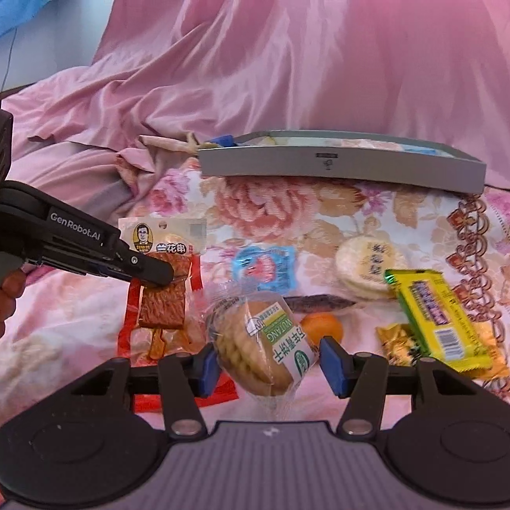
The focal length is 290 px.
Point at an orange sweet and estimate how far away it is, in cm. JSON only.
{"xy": [321, 325], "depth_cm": 19.6}
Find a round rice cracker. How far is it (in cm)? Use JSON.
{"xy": [367, 262], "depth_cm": 25.4}
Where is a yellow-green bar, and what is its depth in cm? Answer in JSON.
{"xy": [438, 313], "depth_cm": 18.6}
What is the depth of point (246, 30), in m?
0.493
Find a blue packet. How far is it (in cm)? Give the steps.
Pixel: (263, 269)
Edges: (230, 267), (295, 270)
Size in the image = sqrt((295 - 230)**2 + (270 - 267)**2) = 65 px
Real size ~ 6.5 cm
Distance = focal length * real size / size in the image = 290 * 6.5 / 65 = 29.0 cm
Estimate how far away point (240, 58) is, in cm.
53.8
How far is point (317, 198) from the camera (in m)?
0.327
